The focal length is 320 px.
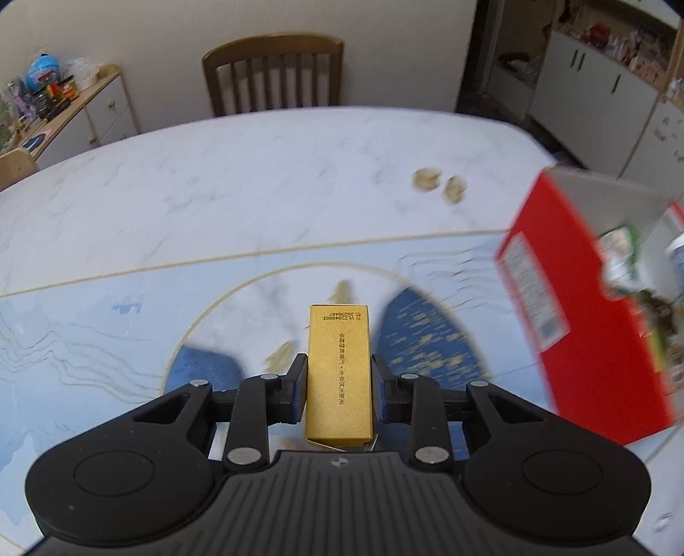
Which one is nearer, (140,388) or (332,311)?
(332,311)

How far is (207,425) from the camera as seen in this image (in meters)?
0.083

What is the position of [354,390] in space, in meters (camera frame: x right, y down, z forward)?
(0.007, 0.046, 0.135)

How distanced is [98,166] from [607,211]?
0.699m

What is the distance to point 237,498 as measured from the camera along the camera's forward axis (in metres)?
0.046

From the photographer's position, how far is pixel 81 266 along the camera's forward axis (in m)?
0.271

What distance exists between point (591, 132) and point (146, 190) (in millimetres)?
2359

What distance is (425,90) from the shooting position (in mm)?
1085

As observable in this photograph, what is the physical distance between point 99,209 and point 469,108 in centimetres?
274.0

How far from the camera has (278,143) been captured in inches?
15.61

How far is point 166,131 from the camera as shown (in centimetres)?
43.1

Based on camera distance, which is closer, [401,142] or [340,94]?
[401,142]

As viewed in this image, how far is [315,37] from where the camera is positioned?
78.2cm

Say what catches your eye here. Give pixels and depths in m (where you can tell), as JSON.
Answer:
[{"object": "long gold box", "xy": [338, 368], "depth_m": 0.140}, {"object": "wooden chair", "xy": [276, 48], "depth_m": 0.801}, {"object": "red cardboard box", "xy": [573, 308], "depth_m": 0.185}, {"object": "marble table", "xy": [256, 180], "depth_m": 0.347}, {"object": "cluttered sideboard", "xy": [64, 107]}]

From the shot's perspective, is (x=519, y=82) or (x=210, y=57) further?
(x=519, y=82)

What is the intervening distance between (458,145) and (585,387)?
0.375 metres

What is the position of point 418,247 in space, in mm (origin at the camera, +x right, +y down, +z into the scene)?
(75, -35, 296)

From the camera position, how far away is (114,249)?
0.285 metres
